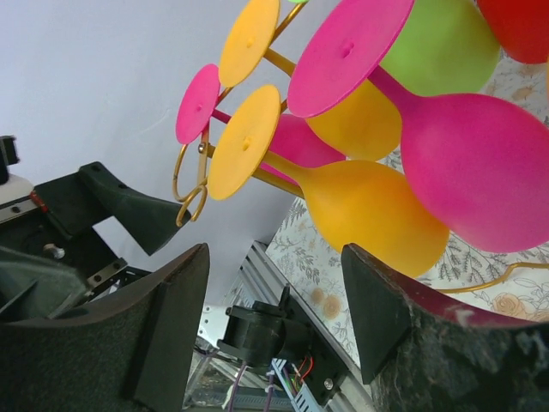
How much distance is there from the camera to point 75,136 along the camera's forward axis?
58.7 cm

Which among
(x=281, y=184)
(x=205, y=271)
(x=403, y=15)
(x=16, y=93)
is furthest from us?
(x=16, y=93)

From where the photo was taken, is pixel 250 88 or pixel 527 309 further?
pixel 250 88

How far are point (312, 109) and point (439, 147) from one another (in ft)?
0.26

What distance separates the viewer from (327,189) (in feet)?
0.75

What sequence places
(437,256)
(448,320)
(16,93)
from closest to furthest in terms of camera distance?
(448,320) → (437,256) → (16,93)

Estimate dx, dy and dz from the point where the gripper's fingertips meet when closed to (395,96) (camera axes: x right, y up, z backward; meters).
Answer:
(0.061, 0.077, -0.024)

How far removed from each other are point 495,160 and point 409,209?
0.220ft

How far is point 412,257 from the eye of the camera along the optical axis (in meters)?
0.25

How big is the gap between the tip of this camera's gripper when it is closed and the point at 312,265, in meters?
0.48

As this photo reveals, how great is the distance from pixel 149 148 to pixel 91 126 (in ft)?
0.34

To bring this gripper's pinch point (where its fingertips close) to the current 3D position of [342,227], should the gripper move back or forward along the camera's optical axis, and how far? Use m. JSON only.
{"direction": "forward", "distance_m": 0.083}

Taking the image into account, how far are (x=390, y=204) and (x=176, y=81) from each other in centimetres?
52.9

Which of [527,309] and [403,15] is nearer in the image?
[403,15]

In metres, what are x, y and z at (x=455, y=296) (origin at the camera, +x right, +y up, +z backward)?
(0.213, -0.103, -0.398)

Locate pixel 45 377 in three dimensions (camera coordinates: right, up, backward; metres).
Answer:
(-0.036, -0.026, -0.052)

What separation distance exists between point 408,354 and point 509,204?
152 millimetres

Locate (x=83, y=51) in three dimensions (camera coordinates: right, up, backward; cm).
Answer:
(-32.0, 26.2, -54.7)

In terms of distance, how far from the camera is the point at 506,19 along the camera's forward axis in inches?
8.72

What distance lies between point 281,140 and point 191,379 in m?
0.70

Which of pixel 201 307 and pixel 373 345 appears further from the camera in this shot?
pixel 201 307

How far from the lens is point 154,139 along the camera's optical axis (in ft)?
2.11

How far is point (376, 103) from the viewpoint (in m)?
0.29

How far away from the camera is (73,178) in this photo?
0.29 meters

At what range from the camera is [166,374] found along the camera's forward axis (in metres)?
0.10

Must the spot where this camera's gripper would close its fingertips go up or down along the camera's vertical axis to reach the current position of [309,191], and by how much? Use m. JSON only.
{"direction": "up", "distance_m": 0.031}

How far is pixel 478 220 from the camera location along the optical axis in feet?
0.65
